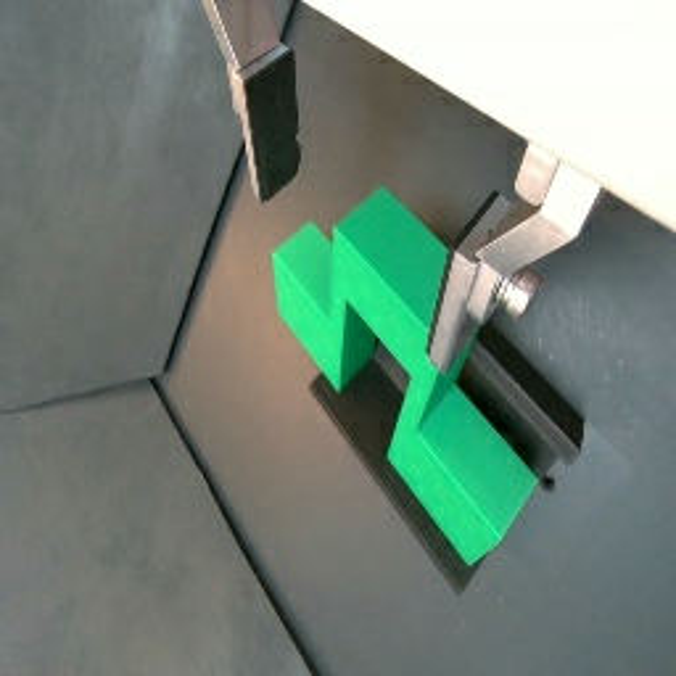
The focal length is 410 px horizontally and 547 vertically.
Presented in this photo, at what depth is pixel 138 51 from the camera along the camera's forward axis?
0.947 ft

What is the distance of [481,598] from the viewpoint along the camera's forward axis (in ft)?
0.791

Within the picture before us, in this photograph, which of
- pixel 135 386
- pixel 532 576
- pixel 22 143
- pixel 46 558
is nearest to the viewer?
pixel 532 576

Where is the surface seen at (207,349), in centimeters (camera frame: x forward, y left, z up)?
(36.2, 10.8, -0.8)

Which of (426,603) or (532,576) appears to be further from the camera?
(426,603)

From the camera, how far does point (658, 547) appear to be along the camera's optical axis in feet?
0.635

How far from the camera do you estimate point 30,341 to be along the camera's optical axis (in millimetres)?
369

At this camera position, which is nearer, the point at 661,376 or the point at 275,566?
the point at 661,376

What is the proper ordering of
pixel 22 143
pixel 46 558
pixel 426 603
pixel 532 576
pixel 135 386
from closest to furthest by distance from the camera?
pixel 532 576 → pixel 426 603 → pixel 22 143 → pixel 46 558 → pixel 135 386

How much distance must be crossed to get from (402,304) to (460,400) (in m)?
0.067

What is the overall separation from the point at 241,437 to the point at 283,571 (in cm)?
8.8

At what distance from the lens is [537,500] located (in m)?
0.222

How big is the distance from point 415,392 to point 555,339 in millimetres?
88

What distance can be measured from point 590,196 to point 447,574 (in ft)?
0.579

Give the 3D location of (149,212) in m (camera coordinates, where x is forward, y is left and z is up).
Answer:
(0.333, 0.147, 0.076)

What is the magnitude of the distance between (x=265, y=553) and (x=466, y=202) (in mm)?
253

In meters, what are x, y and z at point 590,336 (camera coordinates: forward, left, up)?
(0.204, -0.130, 0.000)

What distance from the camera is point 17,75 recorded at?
28.9 centimetres

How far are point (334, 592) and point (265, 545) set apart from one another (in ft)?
0.222

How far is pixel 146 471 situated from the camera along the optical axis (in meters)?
0.369

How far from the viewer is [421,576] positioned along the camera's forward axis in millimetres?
262

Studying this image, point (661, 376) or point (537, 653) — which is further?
point (537, 653)

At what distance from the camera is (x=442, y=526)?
0.713 ft
